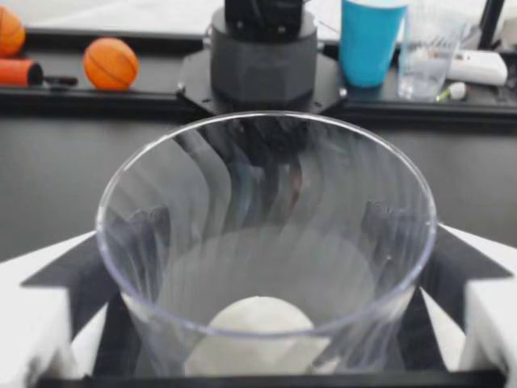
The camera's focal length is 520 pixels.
[request] If the camera pans steadily, which direction, right or left, keeps the blue cup in view the longest?
[reply] Right
[request] If the blue cup were shoved sideways into the orange ball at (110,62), which side of the blue cup would take the hit, right or left, as the camera sees it?
[reply] Left
[request] Turn this picture through a half turn: is the orange ball then on the right or left of it?
[reply] Right
